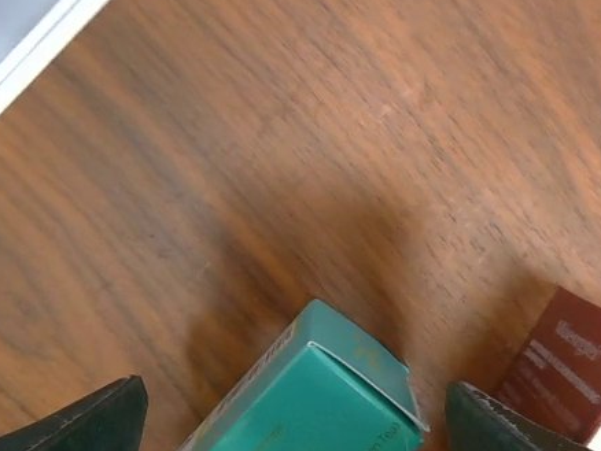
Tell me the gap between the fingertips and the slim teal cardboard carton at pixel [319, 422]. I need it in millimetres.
18 mm

